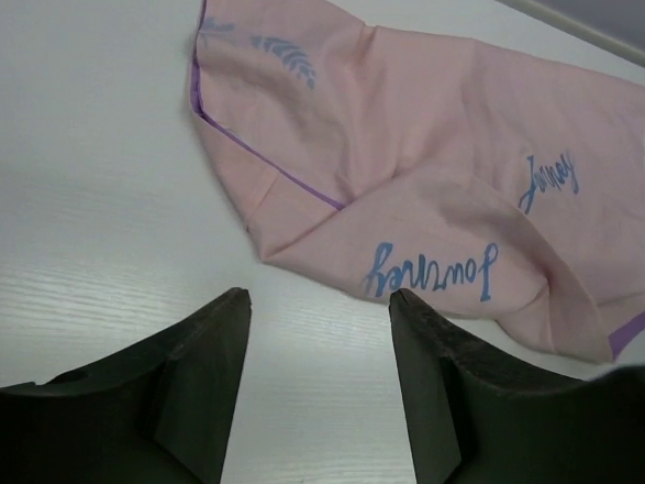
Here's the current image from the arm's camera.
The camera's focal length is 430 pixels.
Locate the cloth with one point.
column 420, row 166
